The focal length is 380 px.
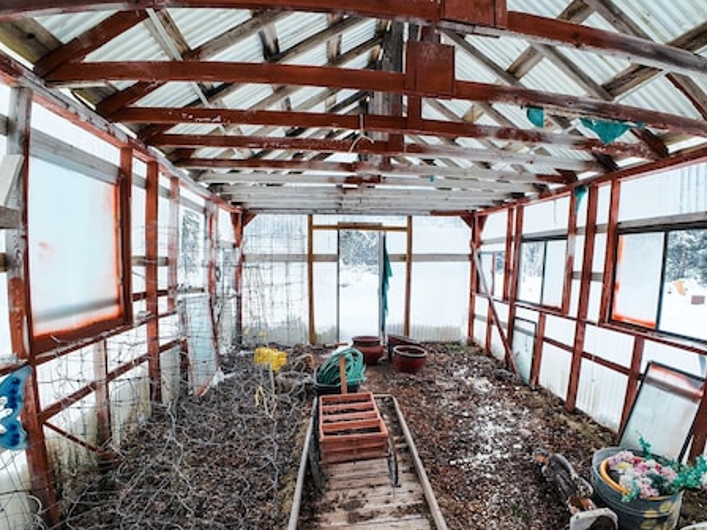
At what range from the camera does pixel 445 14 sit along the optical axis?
2049 mm

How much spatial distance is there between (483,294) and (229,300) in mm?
6242

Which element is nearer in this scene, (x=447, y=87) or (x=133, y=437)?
(x=447, y=87)

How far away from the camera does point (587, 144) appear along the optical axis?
3922 millimetres

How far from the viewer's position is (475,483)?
389cm

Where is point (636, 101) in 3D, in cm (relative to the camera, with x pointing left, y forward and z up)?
(-296, 383, 167)

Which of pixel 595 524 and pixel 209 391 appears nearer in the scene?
pixel 595 524

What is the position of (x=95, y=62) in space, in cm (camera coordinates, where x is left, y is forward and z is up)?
(185, 313, 145)

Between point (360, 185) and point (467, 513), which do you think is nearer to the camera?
point (467, 513)

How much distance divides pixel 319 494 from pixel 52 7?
4.11m

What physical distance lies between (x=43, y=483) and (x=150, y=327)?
7.55 ft

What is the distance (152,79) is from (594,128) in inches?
154

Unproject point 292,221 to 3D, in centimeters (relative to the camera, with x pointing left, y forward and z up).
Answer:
(144, 993, 101)

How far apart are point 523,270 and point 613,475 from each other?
17.1ft

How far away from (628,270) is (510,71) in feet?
10.4

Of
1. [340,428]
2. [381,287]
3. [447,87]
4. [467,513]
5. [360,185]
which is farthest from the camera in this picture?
[381,287]

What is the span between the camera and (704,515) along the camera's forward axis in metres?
3.26

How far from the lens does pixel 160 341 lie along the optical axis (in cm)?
557

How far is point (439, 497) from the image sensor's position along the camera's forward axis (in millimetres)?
3645

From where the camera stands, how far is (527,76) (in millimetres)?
4309

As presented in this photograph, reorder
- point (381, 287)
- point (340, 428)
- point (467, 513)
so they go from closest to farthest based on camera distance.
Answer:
point (467, 513) < point (340, 428) < point (381, 287)

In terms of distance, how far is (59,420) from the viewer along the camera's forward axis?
3592mm

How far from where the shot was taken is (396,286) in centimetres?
1013
